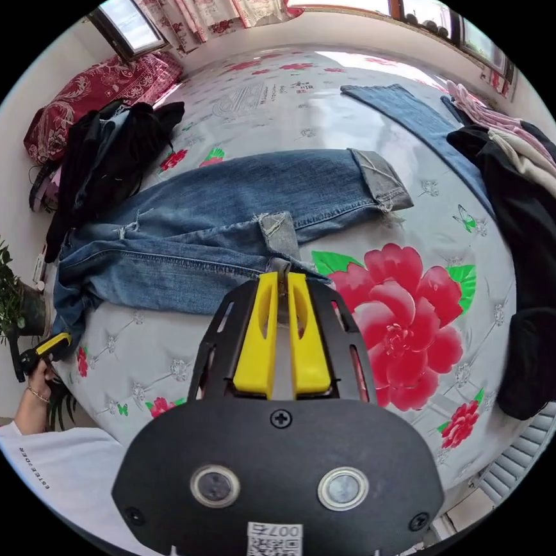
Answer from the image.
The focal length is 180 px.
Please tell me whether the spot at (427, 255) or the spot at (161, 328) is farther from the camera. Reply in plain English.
When the spot at (427, 255) and the spot at (161, 328) are compared by camera distance, the farther is the spot at (161, 328).
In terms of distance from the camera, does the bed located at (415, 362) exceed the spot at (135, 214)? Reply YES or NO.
NO
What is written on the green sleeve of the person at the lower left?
The clothing there is white, not green
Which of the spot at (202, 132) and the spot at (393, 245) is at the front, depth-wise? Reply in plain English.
Of the spot at (202, 132) and the spot at (393, 245), the shallower in depth is the spot at (393, 245).
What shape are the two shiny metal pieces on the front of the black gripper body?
Round, like discs
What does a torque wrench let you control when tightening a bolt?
How much turning force is applied
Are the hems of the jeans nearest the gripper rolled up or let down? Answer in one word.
Rolled
